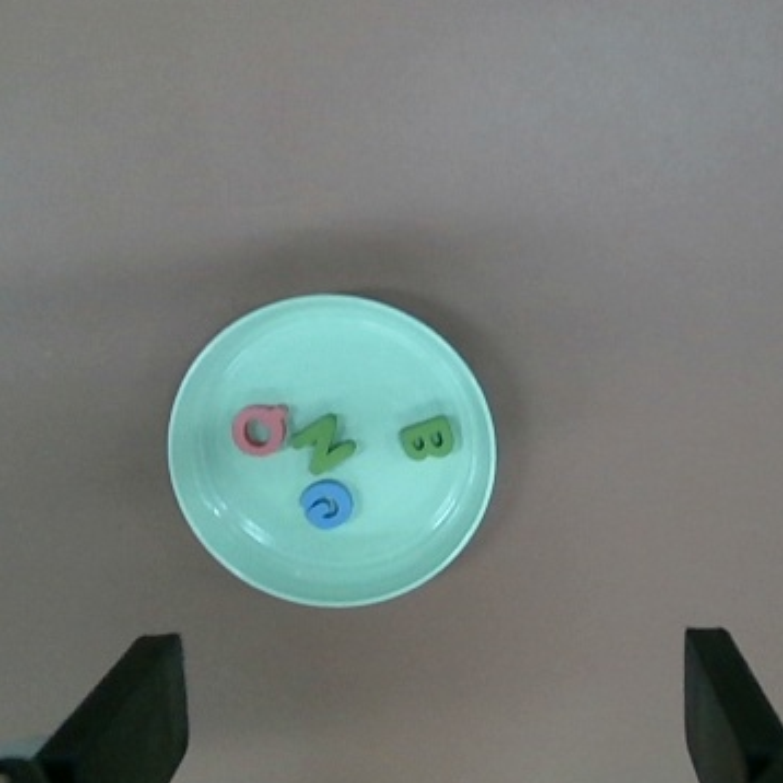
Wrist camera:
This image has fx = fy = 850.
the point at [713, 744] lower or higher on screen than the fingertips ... Lower
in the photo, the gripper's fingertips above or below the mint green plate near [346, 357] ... Below
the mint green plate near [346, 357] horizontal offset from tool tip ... Left by 3 inches
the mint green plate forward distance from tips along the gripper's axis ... 14 inches
